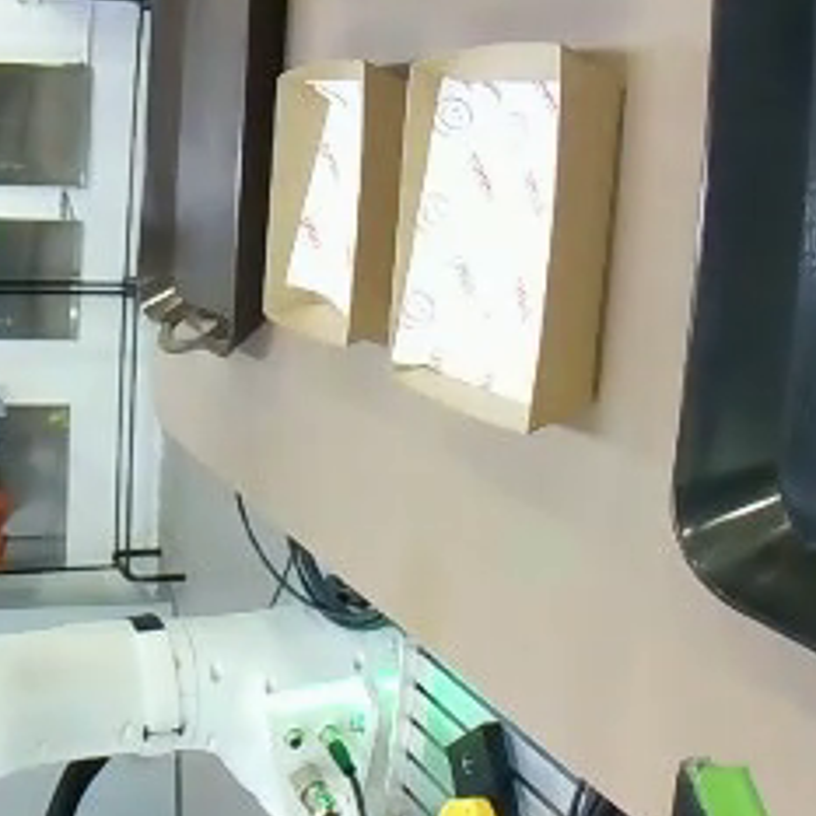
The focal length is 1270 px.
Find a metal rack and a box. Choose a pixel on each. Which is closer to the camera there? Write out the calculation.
Metal rack: pixel (134, 558), depth ≈ 435.0 cm
Box: pixel (523, 250), depth ≈ 47.4 cm
Depths: 47.4 < 435.0
Answer: box
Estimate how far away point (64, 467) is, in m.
4.233
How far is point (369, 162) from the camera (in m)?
0.603
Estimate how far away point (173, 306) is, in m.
1.023
